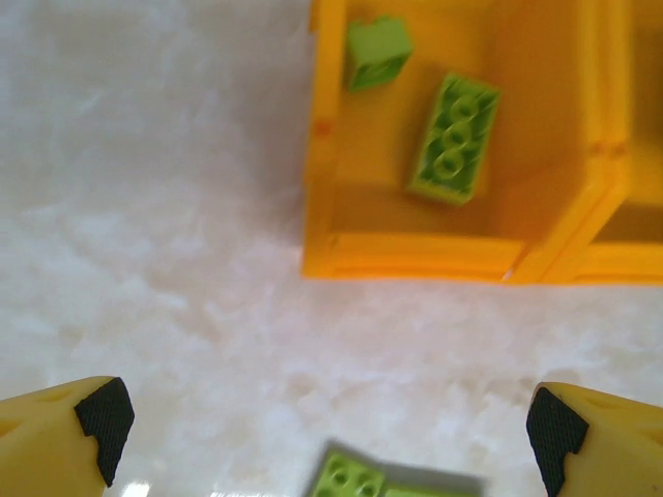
1. I want to know how far the spot at <498, 314> is from the camera.
237mm
2. What's the camera depth reading for the spot at <105, 456>?
86mm
3. What depth does the camera see the spot at <518, 240> at?
204mm
4. What's the range from the camera to the spot at <156, 143>?
221mm
